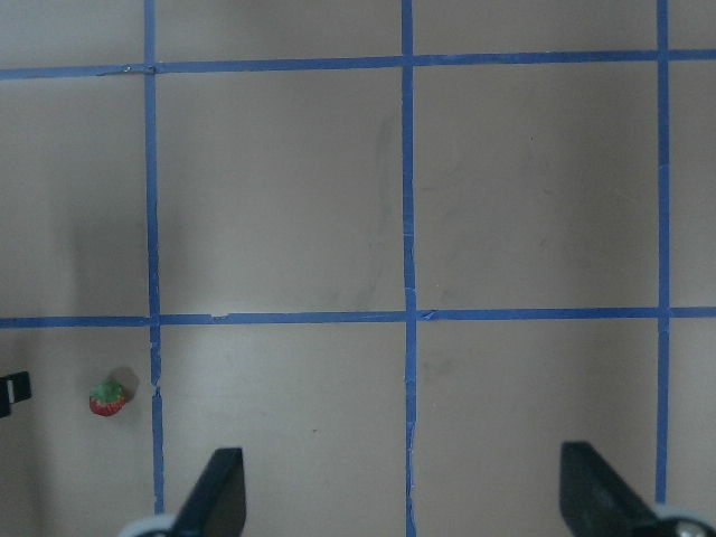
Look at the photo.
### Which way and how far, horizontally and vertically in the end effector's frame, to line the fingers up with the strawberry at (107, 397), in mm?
left 243 mm, then down 90 mm

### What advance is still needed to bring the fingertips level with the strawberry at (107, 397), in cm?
approximately 29.9 cm

